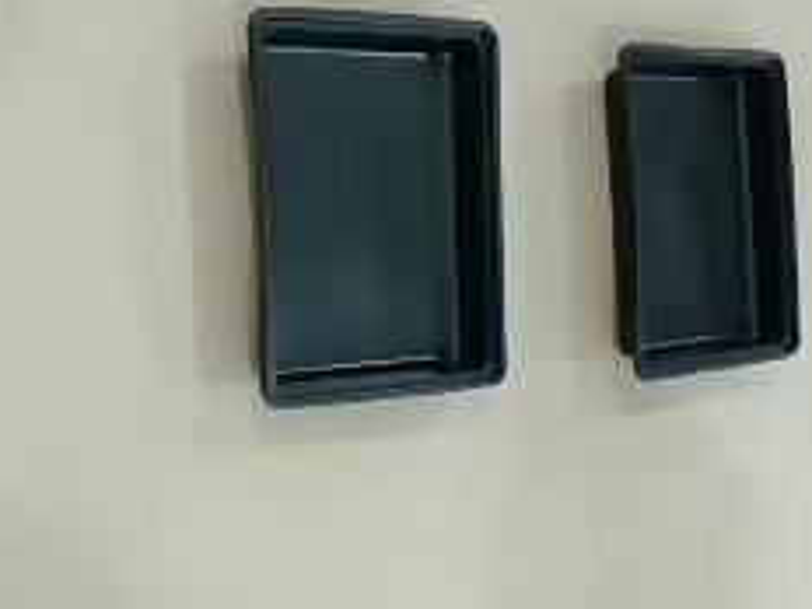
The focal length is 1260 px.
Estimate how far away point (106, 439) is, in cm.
58.5
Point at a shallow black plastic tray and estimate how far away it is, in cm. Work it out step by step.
Location: (698, 117)
Endpoints: (694, 50), (711, 364)
Size in the image = sqrt((711 - 694)^2 + (364 - 50)^2) = 314 px
Real size ≈ 18.8 cm
Distance = focal length * real size / size in the image = 1260 * 18.8 / 314 = 75.4 cm
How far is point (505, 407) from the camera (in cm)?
68.5
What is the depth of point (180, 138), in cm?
58.8
